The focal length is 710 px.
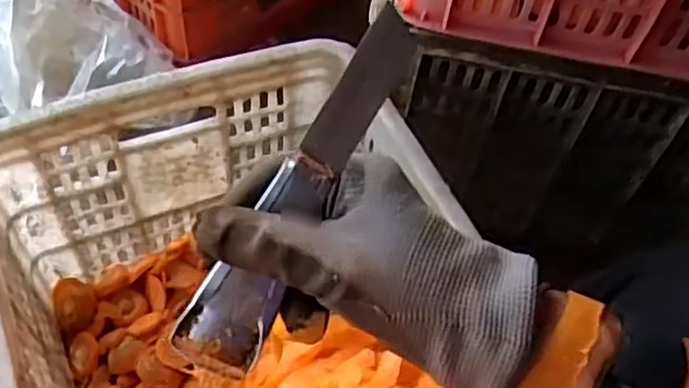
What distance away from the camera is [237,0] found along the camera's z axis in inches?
36.40

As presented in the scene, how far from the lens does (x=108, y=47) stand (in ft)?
2.73

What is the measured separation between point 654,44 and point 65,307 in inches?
23.91

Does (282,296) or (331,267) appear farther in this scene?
(282,296)

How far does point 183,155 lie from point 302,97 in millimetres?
126

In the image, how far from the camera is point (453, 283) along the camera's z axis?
0.28 metres

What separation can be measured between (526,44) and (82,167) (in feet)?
1.32

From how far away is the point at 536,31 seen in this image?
1.989 ft

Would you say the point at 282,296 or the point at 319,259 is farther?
the point at 282,296

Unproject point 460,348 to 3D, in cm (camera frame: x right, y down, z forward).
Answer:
(4.5, 6.0, 27.6)

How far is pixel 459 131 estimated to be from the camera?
0.71 metres

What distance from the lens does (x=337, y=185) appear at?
0.960 feet

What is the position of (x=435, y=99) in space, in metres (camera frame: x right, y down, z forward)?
(0.089, -0.093, 0.692)

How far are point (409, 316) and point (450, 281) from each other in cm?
2.1

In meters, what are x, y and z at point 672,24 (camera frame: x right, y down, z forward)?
(0.269, -0.139, 0.583)

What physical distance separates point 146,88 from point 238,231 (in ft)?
1.16

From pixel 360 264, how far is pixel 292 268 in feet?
0.09

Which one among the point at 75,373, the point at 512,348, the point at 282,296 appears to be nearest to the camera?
the point at 512,348

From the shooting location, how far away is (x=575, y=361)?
271 mm

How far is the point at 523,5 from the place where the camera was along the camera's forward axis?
23.42 inches

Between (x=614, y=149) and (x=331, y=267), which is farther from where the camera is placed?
(x=614, y=149)

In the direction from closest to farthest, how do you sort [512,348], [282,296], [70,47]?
[512,348]
[282,296]
[70,47]

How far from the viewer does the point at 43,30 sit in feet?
2.85
